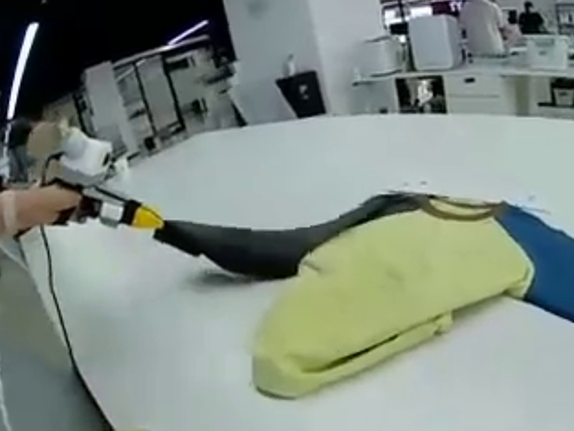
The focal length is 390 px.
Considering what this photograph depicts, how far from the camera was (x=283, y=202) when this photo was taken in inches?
30.69

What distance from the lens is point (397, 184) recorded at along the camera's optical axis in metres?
0.709

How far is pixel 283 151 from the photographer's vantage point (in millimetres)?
1189

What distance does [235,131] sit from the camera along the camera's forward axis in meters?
1.888

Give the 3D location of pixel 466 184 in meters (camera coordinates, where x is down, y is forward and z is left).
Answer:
(-0.061, 0.627, -0.313)

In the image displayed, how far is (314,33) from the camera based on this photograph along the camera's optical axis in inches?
110.84

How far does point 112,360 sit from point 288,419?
28.7 cm

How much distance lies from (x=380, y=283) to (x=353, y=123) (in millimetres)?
983

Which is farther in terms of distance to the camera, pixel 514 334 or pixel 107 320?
pixel 107 320

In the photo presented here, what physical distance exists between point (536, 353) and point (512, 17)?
7267 millimetres

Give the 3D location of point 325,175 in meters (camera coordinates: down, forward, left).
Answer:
(-0.091, 0.868, -0.085)

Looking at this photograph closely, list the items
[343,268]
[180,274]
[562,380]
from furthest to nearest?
[180,274] > [343,268] > [562,380]

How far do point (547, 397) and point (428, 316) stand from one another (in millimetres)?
138

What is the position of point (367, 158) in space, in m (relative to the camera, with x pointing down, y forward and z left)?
(-0.138, 0.908, -0.190)

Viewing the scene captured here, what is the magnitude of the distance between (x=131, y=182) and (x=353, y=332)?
4.610ft

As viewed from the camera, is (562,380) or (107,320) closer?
(562,380)

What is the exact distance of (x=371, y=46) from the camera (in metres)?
2.651

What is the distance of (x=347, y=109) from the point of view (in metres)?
3.100

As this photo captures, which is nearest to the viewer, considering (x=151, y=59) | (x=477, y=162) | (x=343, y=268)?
(x=343, y=268)

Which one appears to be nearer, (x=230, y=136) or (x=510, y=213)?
(x=510, y=213)

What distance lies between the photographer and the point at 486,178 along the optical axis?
0.632 metres

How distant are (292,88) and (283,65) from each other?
1.414ft

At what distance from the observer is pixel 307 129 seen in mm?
1434
